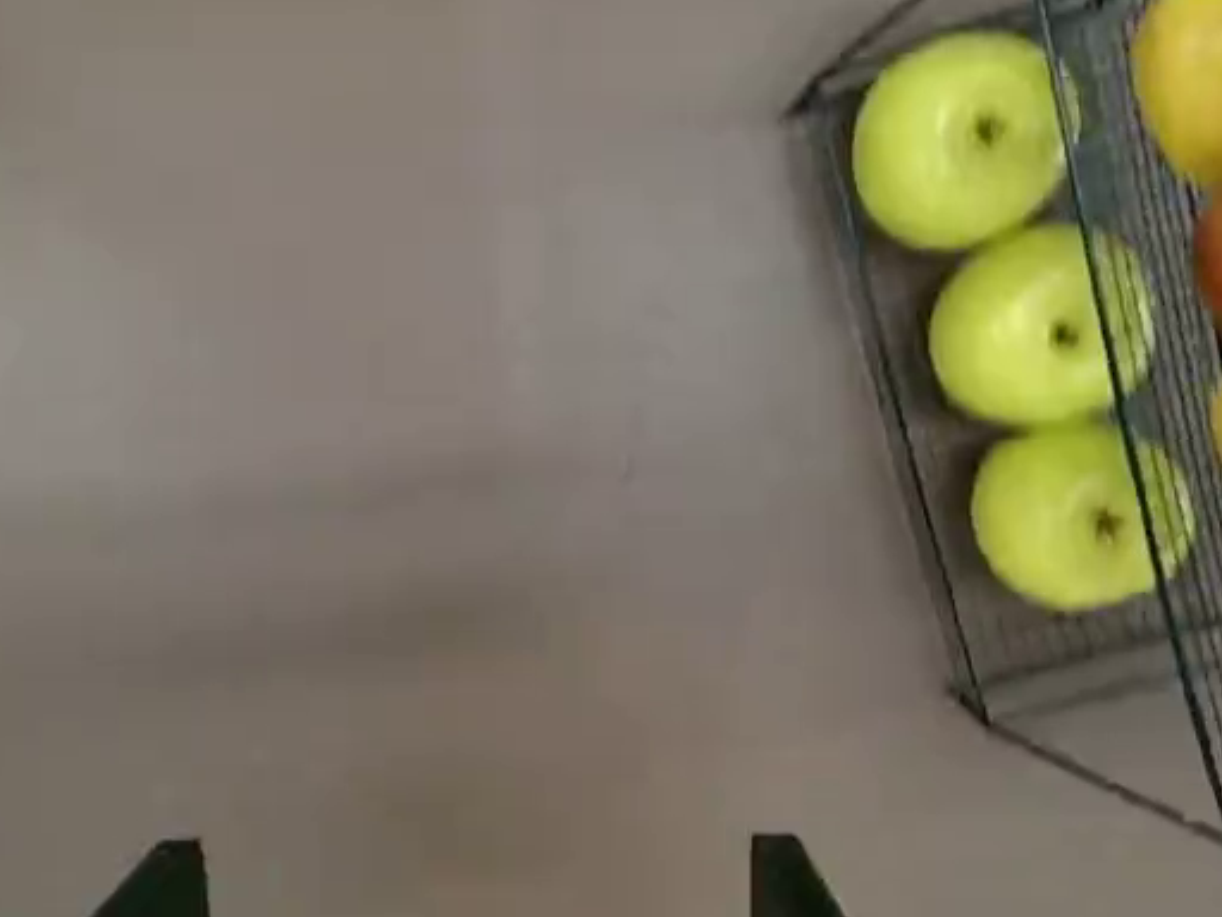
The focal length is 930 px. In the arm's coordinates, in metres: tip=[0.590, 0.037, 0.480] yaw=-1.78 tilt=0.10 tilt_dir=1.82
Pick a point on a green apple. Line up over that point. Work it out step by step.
Green apple: pixel (1015, 337)
Where the gripper would land: (588, 490)
Offset right in the picture ≈ 0.230 m
Offset up in the picture ≈ 0.095 m
Picture right, in the arm's axes = (cos(yaw), sin(yaw)) = (cos(-1.78), sin(-1.78)) = (-0.208, -0.978)
Picture up, in the arm's axes = (-sin(yaw), cos(yaw)) = (0.978, -0.208)
Move = offset right × picture right + offset up × picture up = 0.230 × (-0.208, -0.978) + 0.095 × (0.978, -0.208) = (0.045, -0.245) m
Goal = tip + move = (0.590, 0.037) + (0.045, -0.245) = (0.635, -0.208) m
Distance to move = √(0.045² + (-0.245)²) = 0.249 m
Lined up before moving (within 0.02 m)? 0.249 ≥ 0.02, so no
